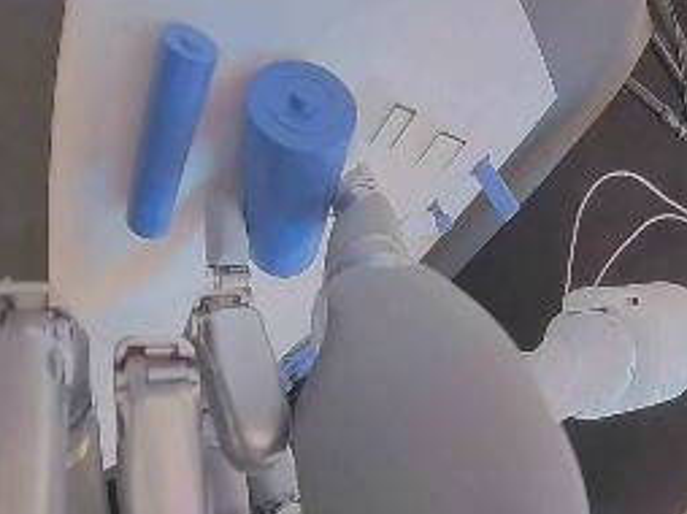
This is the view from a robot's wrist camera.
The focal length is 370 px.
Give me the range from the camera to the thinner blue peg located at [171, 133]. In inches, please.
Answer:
Depth: 3.2 in.
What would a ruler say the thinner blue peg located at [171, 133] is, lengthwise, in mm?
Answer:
It measures roughly 49 mm.
